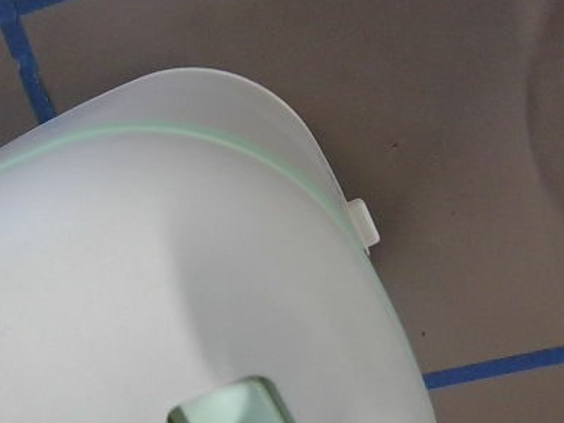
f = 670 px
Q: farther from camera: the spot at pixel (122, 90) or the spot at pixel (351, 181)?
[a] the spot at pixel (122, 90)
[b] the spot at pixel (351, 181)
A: b
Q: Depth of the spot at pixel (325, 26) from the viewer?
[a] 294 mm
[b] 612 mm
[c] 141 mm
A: a
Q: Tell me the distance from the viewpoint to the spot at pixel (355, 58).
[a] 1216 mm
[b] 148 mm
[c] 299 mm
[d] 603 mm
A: c
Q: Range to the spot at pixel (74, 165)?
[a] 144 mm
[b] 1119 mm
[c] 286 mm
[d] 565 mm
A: a
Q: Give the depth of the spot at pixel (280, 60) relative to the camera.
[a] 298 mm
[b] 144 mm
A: a
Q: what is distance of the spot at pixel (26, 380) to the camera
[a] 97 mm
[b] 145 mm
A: b
